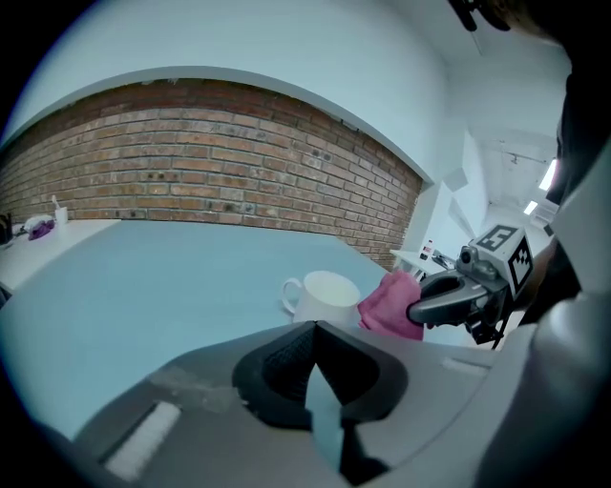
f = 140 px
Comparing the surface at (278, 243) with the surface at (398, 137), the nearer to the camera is the surface at (278, 243).
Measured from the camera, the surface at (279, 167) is 62.2 centimetres away.
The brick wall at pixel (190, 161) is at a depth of 45.3 centimetres.
